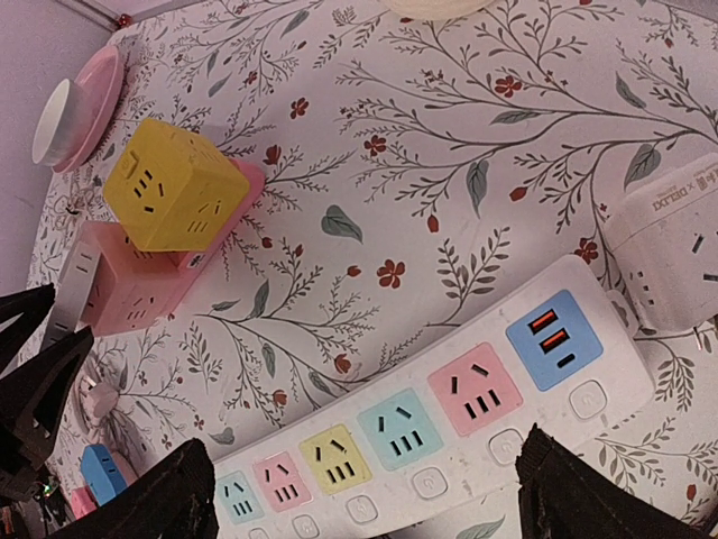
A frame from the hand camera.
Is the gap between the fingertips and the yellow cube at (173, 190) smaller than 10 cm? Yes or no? No
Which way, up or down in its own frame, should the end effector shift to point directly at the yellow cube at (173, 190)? It's up.
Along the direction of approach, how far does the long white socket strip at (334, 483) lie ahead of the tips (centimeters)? Looks like 5.3 cm.
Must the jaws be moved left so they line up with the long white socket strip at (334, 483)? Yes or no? Yes
